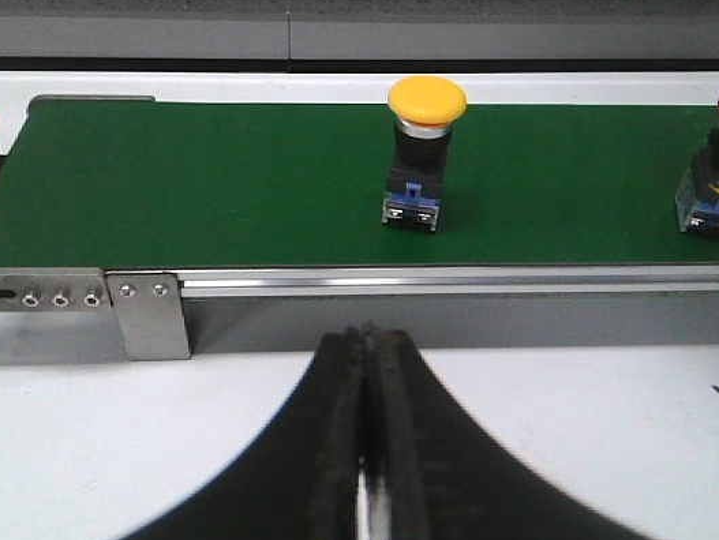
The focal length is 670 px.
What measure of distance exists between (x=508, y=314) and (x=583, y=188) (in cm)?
8.8

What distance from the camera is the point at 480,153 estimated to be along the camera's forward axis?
411 millimetres

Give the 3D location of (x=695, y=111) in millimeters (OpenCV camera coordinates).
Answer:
(229, -108, 453)

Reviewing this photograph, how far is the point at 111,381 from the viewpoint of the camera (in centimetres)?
36.7

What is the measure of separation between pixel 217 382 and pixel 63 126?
0.19 m

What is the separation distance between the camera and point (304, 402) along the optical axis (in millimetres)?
94

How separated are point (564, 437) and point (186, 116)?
0.29 m

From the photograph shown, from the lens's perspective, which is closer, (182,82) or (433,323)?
(433,323)

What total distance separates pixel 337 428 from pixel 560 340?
0.34m

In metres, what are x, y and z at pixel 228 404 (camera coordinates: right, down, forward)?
(-0.069, 0.071, 0.362)

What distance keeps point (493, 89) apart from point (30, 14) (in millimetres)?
397

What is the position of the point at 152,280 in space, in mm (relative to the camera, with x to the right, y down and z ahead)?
(-102, 5, 332)

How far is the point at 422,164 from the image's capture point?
1.089 feet

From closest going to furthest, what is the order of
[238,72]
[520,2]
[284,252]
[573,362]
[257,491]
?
[257,491] → [284,252] → [573,362] → [520,2] → [238,72]

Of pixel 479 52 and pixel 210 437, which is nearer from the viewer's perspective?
pixel 210 437

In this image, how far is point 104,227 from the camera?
0.35m

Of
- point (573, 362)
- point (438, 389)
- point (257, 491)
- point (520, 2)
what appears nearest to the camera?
point (257, 491)

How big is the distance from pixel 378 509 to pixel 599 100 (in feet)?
1.87

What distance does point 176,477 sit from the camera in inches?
13.10

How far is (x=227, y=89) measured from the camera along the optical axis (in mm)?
571

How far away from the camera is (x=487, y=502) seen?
0.07 metres

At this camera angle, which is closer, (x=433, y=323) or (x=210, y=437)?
(x=210, y=437)

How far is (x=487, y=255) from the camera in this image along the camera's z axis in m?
0.35
